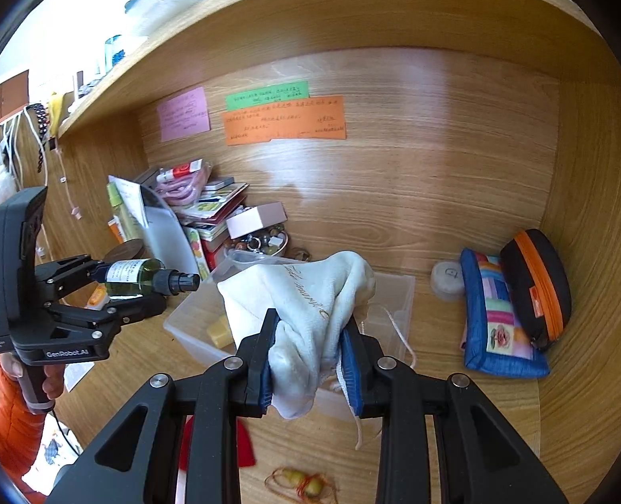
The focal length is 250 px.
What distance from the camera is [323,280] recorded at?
0.115 meters

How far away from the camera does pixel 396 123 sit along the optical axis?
27.8 centimetres

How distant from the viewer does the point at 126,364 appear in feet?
0.869

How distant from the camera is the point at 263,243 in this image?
0.391 meters

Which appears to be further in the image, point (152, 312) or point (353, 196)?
point (353, 196)

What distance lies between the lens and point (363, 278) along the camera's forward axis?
0.395 ft

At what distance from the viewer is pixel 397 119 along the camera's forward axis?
27.4 cm

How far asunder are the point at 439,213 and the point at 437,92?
173 millimetres

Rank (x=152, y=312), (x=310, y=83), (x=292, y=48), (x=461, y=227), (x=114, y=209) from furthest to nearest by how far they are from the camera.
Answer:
(x=114, y=209)
(x=461, y=227)
(x=310, y=83)
(x=292, y=48)
(x=152, y=312)

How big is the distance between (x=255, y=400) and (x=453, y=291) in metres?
0.338

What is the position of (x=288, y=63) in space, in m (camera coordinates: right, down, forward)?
(-0.030, -0.265, 0.269)

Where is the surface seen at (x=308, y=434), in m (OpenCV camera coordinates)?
(-0.001, 0.184, 0.198)

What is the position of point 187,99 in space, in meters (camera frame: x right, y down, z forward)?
(-0.223, -0.282, 0.347)

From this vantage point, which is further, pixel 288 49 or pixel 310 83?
pixel 310 83

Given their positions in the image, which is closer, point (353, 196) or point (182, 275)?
point (182, 275)

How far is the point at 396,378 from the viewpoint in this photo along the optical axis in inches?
2.58

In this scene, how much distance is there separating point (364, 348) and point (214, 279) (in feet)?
0.918

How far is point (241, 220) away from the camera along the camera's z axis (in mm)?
372

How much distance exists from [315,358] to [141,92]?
1.415 feet

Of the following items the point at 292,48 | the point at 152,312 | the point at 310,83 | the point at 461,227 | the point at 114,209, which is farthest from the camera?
the point at 114,209

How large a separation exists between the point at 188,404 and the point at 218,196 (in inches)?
13.84

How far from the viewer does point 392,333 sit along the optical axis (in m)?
0.292

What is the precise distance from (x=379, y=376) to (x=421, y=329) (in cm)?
26.3
